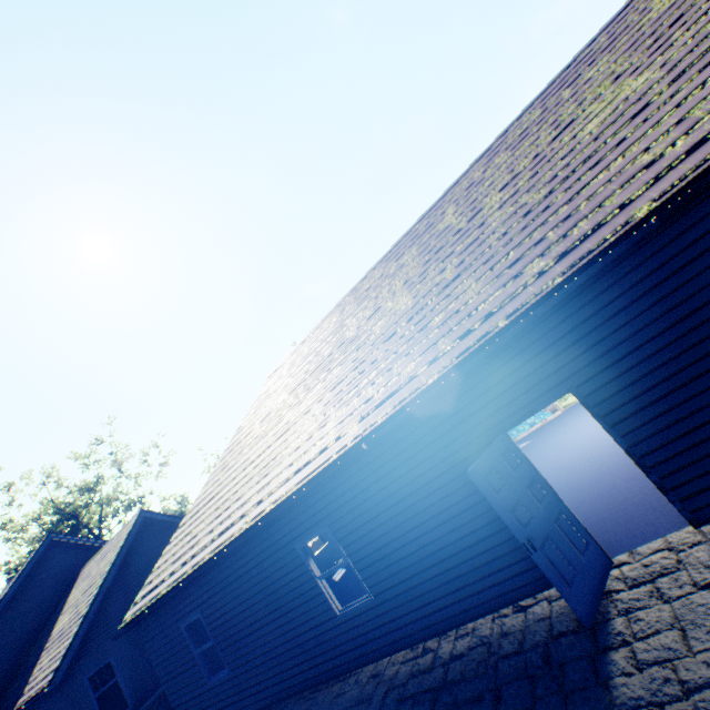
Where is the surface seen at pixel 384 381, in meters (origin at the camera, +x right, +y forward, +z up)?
(0.57, 6.84, -0.50)

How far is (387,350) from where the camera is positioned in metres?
7.49

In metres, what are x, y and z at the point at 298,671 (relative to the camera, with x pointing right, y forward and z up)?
(-1.21, 7.69, -6.86)

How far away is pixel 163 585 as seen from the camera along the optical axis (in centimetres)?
955

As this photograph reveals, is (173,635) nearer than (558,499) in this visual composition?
No

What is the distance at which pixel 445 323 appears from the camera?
636cm

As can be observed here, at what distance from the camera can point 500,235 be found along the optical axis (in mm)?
6652

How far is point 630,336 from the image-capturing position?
4688 mm

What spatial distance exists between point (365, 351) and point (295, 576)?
16.7 ft

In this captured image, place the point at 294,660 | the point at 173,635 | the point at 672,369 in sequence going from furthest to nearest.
the point at 173,635
the point at 294,660
the point at 672,369

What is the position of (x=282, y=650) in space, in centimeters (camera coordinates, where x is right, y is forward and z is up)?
(-161, 786, -655)

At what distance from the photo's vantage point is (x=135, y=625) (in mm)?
9719

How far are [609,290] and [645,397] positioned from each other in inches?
58.6

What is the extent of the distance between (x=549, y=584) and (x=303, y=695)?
5.94 metres

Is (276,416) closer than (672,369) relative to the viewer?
No

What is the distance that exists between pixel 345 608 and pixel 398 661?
1303 mm

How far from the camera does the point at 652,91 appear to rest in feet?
18.5

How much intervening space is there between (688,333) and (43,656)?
83.5ft

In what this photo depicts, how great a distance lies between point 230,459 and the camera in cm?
1151

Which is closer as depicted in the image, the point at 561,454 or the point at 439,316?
the point at 439,316

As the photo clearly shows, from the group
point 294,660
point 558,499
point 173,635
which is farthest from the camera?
point 173,635

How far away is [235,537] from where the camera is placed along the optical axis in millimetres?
7918

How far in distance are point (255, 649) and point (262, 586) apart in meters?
1.65
